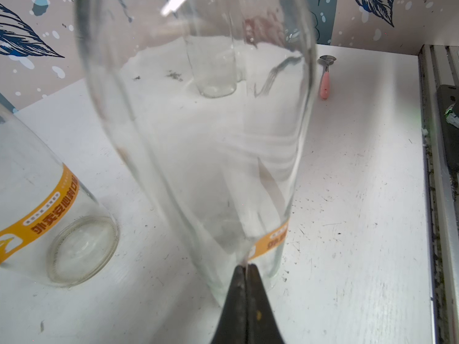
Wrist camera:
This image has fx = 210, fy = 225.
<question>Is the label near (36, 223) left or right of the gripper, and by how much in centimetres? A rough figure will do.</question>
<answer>Left: 14 centimeters</answer>
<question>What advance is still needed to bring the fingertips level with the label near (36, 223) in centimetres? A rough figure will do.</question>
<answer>5 centimeters</answer>
